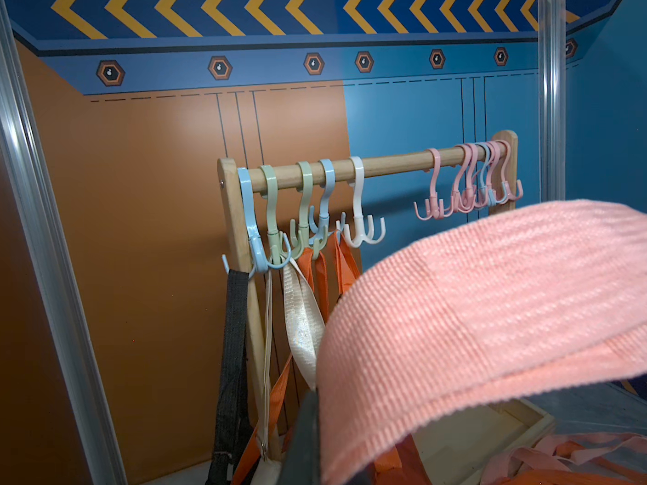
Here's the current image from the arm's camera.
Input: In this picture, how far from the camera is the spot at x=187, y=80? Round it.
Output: 24 inches
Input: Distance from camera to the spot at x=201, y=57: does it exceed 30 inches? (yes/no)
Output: no
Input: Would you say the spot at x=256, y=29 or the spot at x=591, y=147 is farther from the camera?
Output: the spot at x=591, y=147
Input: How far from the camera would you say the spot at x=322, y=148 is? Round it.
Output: 27 inches
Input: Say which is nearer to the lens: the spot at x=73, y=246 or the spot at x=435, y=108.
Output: the spot at x=73, y=246
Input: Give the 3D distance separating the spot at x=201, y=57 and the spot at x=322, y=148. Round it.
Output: 12 inches
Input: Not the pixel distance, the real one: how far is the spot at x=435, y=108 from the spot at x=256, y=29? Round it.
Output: 18 inches
